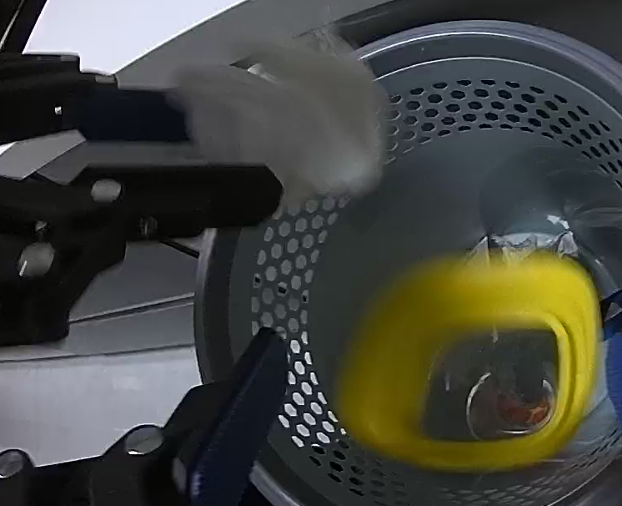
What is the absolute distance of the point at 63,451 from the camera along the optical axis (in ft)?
4.995

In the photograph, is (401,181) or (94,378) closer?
(401,181)

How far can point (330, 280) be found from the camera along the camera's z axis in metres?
0.369

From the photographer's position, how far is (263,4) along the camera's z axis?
0.773ft

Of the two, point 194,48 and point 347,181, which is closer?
point 347,181

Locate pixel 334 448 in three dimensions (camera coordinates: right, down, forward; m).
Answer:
(0.009, 0.114, 0.286)

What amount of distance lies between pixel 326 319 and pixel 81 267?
27.1 centimetres

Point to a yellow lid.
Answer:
(395, 382)

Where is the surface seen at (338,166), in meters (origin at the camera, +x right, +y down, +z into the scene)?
(0.008, -0.026, 0.153)

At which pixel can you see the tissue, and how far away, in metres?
[312, 123], 0.150 metres

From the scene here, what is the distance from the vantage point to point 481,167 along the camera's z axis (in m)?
0.353

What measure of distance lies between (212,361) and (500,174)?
9.53 inches

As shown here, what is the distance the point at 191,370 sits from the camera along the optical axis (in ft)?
4.082

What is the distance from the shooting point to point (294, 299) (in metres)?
0.342

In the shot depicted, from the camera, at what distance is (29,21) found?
46.2 cm

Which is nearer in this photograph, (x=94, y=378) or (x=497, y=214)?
(x=497, y=214)

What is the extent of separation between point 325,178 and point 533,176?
24.8 centimetres

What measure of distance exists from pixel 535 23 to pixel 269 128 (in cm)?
19.1

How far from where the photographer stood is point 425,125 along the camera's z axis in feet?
1.046
